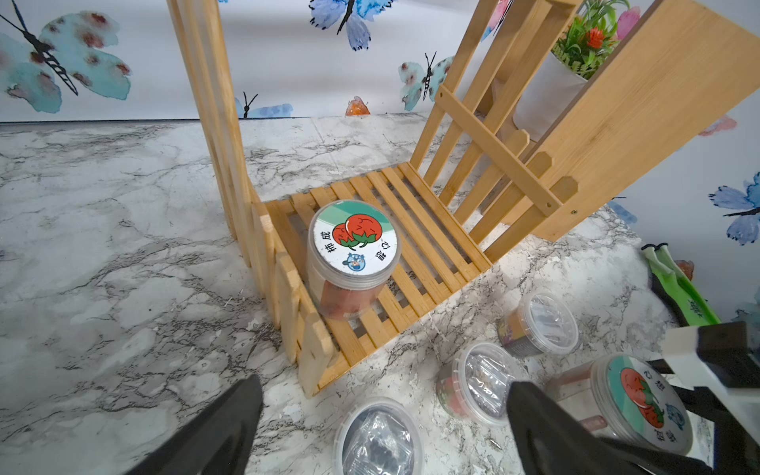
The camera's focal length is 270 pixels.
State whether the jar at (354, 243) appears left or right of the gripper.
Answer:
Left.
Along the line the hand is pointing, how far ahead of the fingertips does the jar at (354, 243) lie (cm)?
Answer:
14.1 centimetres.
